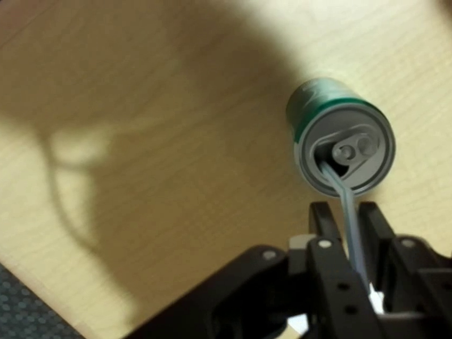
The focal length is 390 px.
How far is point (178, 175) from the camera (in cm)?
32.5
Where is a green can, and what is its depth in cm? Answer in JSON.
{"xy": [341, 133], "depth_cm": 21.0}
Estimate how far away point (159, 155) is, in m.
0.319
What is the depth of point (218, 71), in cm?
29.5
